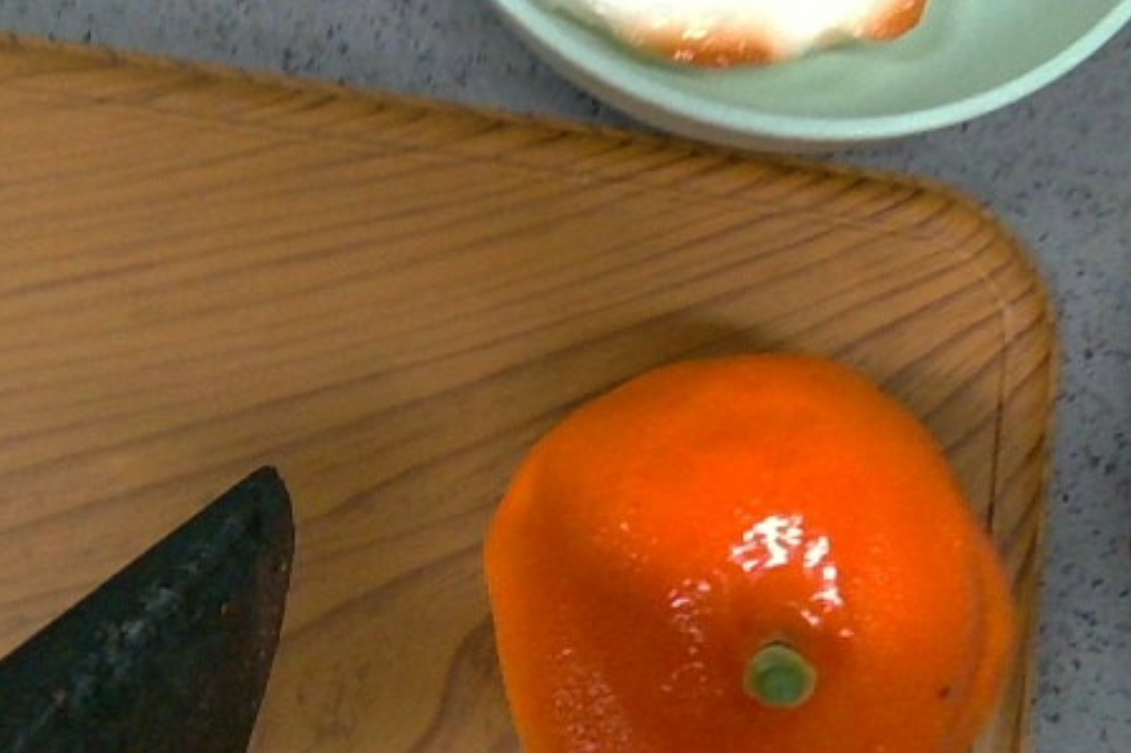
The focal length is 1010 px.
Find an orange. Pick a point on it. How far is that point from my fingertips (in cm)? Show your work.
Where the fingertips would meet: at (712, 510), depth ≈ 10.2 cm
Orange: at (754, 620), depth ≈ 12.0 cm
Forward = object depth - fingertip depth = 12.0 - 10.2 = 1.8 cm
Right of the fingertips ≈ 0.7 cm
Down from the fingertips ≈ 1.7 cm
Straight-line distance = √(forward² + right² + down²) = √(1.8² + 0.7² + 1.7²) = 2.6 cm
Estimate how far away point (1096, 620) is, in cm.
19.5
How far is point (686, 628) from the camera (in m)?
0.120
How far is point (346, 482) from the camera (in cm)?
17.5
